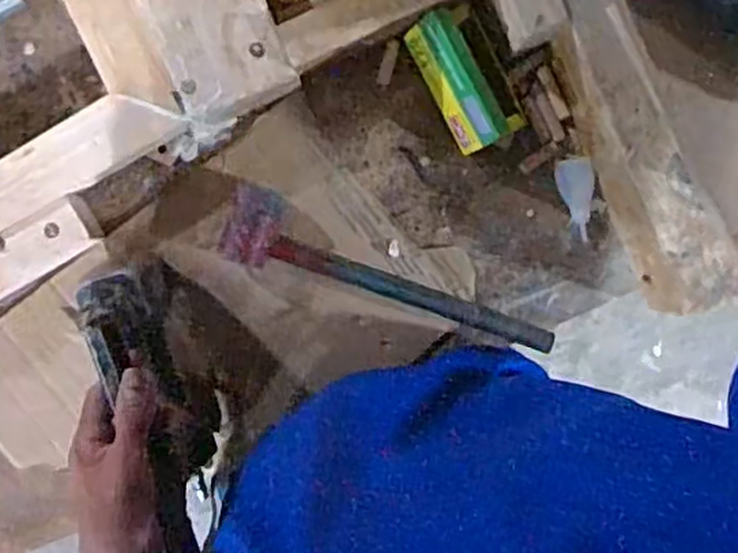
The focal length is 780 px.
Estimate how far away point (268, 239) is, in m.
0.692
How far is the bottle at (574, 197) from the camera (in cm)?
71.7
